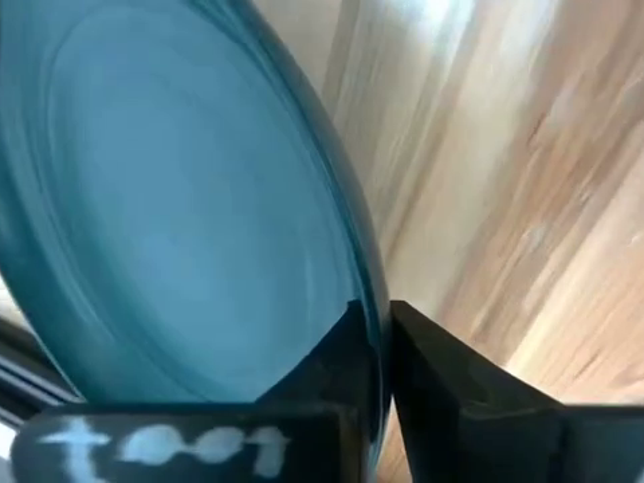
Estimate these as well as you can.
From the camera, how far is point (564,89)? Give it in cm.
11.0
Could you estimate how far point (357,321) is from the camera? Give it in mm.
91
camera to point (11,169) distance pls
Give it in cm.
17.4
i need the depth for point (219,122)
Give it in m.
0.123
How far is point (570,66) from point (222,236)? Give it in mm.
111
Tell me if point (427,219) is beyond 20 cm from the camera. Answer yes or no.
No
